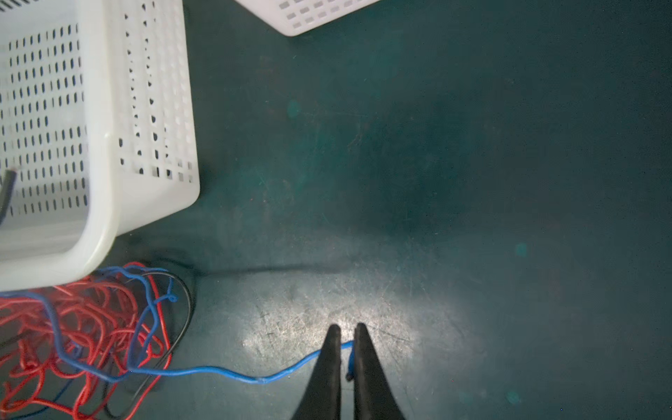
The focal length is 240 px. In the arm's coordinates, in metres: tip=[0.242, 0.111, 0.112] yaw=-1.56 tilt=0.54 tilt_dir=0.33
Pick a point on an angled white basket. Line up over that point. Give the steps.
Angled white basket: at (99, 142)
Going straight down, the gripper lands at: (368, 274)
Gap right in the image ~ -0.118 m
Gap up in the image ~ 0.079 m
Image right, in the arm's axes = (cos(yaw), sin(yaw)) = (cos(-1.56), sin(-1.56)) = (0.011, -1.000)
Image up, in the arm's axes = (-sin(yaw), cos(yaw)) = (1.000, 0.011)
Move = gap right * image right + gap up * image up = -0.118 * (0.011, -1.000) + 0.079 * (1.000, 0.011) = (0.078, 0.119) m
New position = tip + move = (0.242, 0.111) + (0.078, 0.119) = (0.320, 0.230) m
Distance to move = sqrt(0.078**2 + 0.119**2) = 0.142 m
Lined up already (within 0.02 m)? 0.142 >= 0.02, so no
